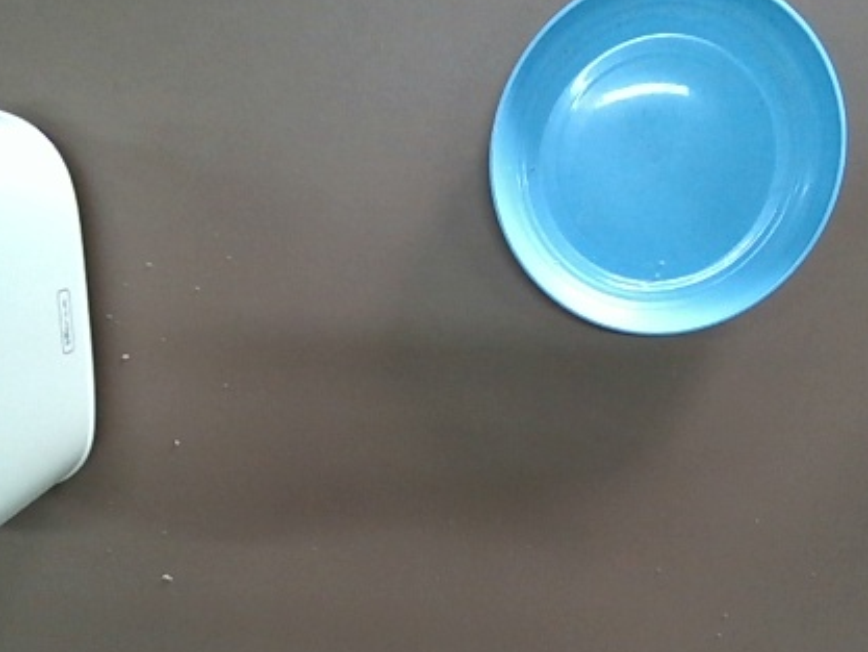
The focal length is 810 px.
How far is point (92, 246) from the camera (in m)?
0.496
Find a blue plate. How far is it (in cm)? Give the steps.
Location: (667, 159)
Edge pixels: (492, 149), (844, 149)
Apparent span = 844 - 492 = 352 px
Real span ~ 19.6 cm
Distance from the camera = focal length * real span / apparent span = 810 * 19.6 / 352 = 45.1 cm
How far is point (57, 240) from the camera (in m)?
0.451
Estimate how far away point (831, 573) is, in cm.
55.2
